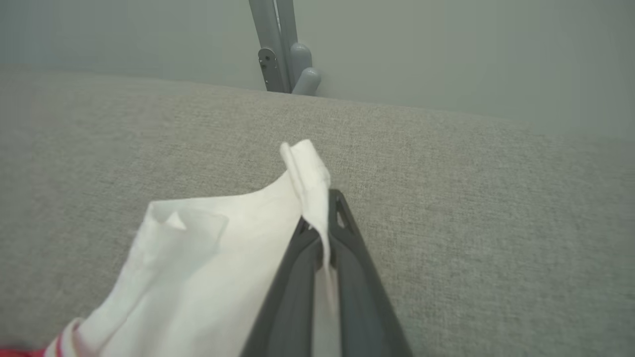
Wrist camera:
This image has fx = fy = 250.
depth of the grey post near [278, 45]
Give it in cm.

Close to 42.7 cm.

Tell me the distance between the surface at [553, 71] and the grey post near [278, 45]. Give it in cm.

Just about 42.9 cm.

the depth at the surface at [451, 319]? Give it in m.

Looks like 0.091 m.

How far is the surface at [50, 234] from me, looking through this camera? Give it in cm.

About 12.2 cm from the camera.

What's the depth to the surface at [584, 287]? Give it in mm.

93 mm or so.

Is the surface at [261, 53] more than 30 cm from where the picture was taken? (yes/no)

Yes.

